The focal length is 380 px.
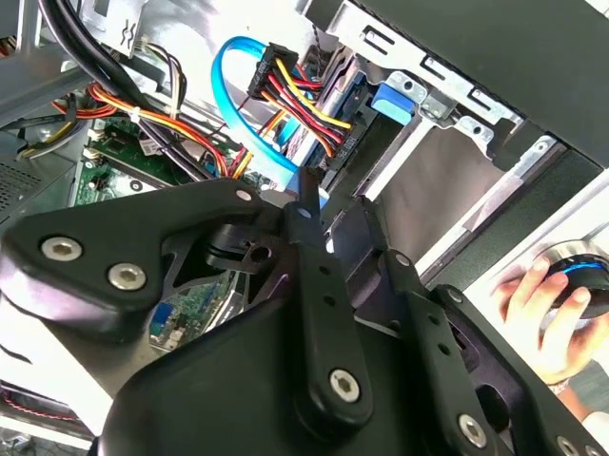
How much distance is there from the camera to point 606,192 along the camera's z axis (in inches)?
13.49

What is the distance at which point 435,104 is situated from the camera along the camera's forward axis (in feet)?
0.506

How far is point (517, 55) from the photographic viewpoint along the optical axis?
0.414 feet

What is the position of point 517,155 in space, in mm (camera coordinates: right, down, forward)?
(86, -28, 151)

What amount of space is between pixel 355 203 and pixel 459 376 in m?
0.089

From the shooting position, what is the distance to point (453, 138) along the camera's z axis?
25.3 centimetres

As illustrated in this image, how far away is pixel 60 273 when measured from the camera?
6.4cm

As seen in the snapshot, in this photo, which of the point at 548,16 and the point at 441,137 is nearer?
the point at 548,16

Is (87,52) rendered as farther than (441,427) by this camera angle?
Yes

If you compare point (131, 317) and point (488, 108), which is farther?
point (488, 108)

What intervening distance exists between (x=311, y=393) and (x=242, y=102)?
0.950 ft

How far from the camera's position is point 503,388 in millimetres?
94

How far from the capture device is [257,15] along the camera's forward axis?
277mm

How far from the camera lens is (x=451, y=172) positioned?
0.235m

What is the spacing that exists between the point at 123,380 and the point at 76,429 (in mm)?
336

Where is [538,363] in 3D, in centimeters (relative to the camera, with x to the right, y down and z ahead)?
(25.0, 14.7, 39.7)

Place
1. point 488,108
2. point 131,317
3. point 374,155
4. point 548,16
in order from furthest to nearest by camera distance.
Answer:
point 374,155 > point 488,108 > point 548,16 > point 131,317

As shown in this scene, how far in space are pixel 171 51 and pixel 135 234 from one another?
268 millimetres

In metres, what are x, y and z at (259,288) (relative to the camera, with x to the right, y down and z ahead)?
(-0.013, 0.019, 0.112)

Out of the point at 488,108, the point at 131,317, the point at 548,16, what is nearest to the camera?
the point at 131,317

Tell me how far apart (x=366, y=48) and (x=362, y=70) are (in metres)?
0.023

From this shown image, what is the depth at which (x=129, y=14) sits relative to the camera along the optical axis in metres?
0.230
